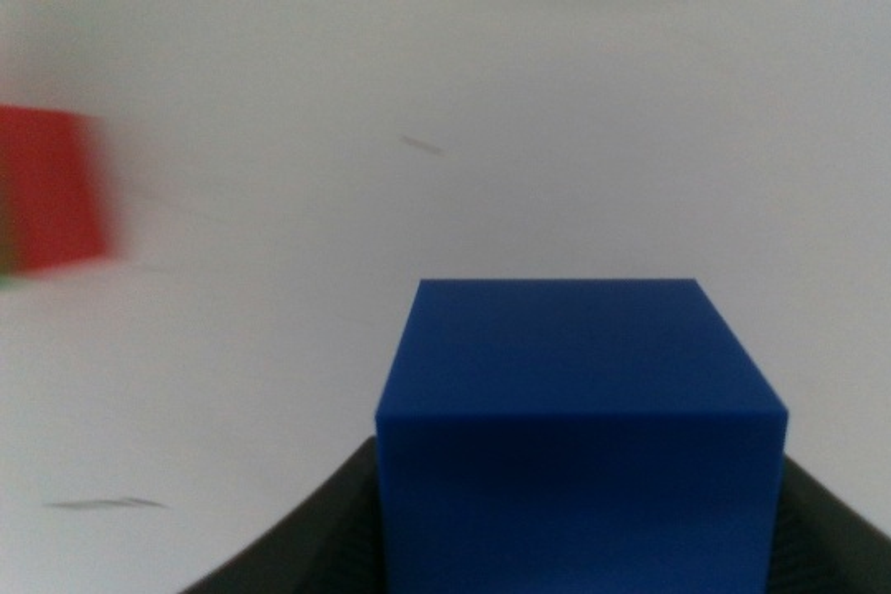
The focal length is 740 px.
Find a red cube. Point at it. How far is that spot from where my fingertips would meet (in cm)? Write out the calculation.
Where the fingertips would meet: at (563, 502), depth ~ 11.9 cm
Red cube: at (48, 187), depth ~ 24.1 cm
Forward = object depth - fingertip depth = 24.1 - 11.9 = 12.2 cm
Right of the fingertips ~ -15.8 cm
Down from the fingertips ~ -6.9 cm
Total distance = sqrt(forward**2 + right**2 + down**2) = sqrt(12.2**2 + (-15.8)**2 + (-6.9)**2) = 21.1 cm
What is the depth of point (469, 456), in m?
0.095
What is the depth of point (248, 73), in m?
0.255
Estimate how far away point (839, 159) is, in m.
0.258
